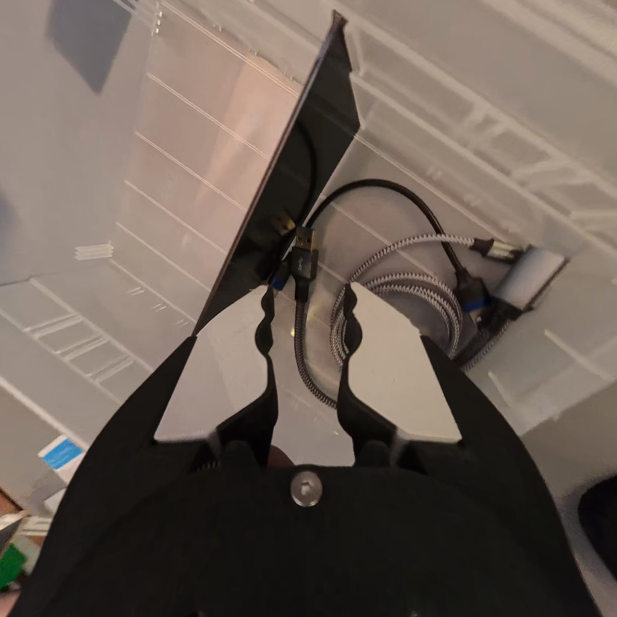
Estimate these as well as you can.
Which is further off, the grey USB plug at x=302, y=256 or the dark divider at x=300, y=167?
the grey USB plug

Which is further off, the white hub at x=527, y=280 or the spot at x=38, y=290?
the spot at x=38, y=290

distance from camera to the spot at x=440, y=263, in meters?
0.149 m

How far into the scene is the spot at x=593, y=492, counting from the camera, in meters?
0.168 m

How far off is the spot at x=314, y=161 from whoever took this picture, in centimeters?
11.3 cm

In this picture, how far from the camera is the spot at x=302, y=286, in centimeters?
16.9 cm

